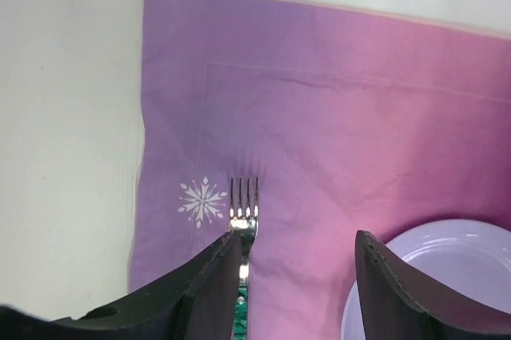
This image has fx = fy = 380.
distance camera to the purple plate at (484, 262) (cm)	34.3
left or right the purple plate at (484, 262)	right
